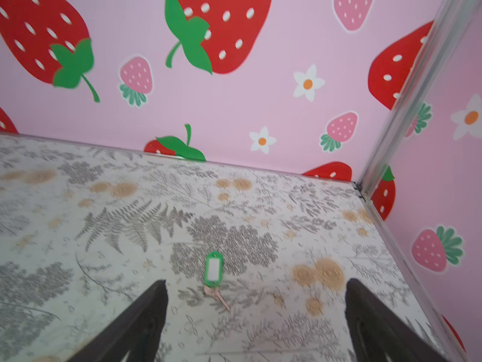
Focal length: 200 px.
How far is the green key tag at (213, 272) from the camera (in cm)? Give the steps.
Real size: about 4.6 cm
Endpoints: (212, 287), (215, 251)
Size in the image = sqrt((215 - 212)^2 + (287 - 251)^2) = 36 px
Depth = focal length * real size / size in the image = 200 * 4.6 / 36 = 25.6 cm
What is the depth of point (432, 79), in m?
0.369
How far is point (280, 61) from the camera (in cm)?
39.3
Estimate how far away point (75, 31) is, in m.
0.374
